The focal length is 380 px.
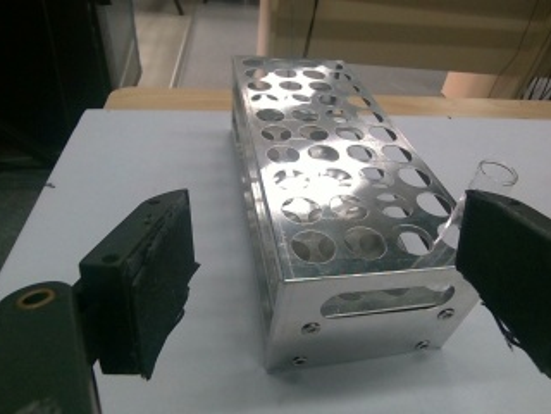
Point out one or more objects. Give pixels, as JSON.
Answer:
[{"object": "clear tube", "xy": [488, 185]}]

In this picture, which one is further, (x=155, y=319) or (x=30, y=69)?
(x=30, y=69)

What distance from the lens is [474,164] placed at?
363 millimetres

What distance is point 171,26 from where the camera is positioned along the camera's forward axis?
9.256 feet

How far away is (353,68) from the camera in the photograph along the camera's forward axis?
2416 mm

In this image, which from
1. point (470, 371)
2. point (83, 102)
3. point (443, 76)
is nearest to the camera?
point (470, 371)

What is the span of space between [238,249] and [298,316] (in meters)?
0.101

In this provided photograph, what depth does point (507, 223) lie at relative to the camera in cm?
8.1

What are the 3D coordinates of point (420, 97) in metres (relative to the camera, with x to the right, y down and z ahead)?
(0.209, -0.157, 0.528)

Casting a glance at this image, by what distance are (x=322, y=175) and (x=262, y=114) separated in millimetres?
73

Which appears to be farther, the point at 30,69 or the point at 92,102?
the point at 92,102

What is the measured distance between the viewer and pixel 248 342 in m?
0.203

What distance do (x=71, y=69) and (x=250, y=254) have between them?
123.9 cm

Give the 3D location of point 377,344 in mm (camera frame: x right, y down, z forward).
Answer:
(53, 71, 191)

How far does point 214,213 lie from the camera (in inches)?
11.02

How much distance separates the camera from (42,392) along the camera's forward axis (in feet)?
0.150

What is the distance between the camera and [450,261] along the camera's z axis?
161mm

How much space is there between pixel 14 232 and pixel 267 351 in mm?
1219
